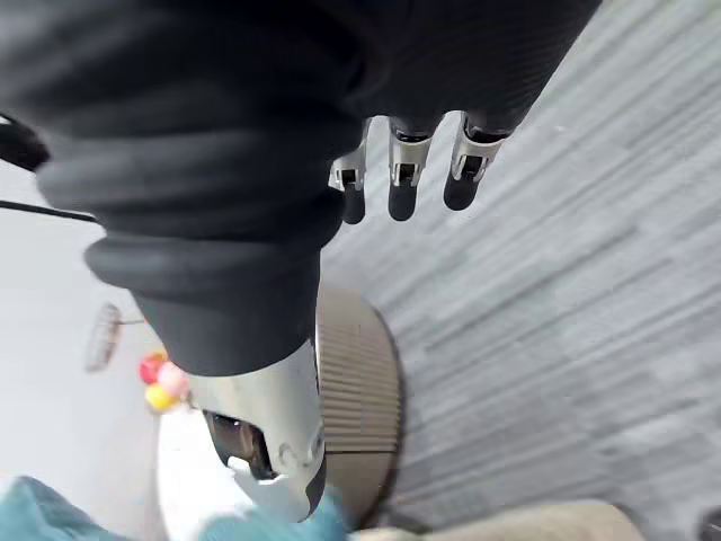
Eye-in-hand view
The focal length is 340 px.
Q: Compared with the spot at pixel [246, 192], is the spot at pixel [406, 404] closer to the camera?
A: no
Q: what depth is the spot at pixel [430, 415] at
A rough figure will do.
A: 69 cm
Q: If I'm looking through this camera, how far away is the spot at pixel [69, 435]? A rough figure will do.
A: 83 cm
